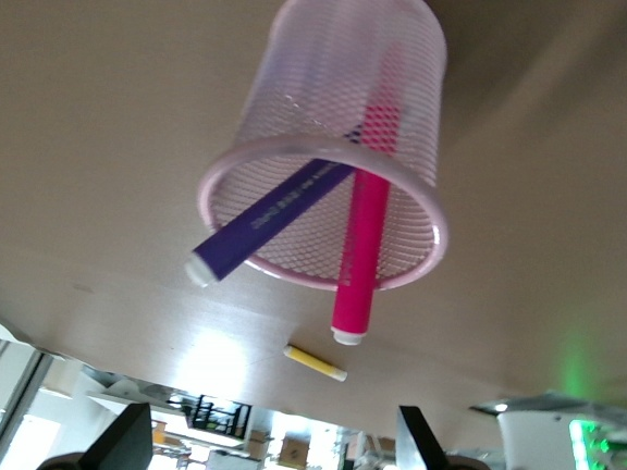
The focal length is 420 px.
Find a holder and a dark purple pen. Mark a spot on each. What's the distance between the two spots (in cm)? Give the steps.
Holder: pixel (327, 98), depth ≈ 13.6 cm
Dark purple pen: pixel (271, 213), depth ≈ 14.8 cm
Difference in the image plane ≈ 4.1 cm
Depth difference = 14.8 − 13.6 = 1.2 cm
Distance = √(difference in the image plane² + depth difference²) = √(4.1² + 1.2²) = 4.3 cm
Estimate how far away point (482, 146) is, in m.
0.224
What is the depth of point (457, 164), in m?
0.240
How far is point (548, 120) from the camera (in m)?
0.202
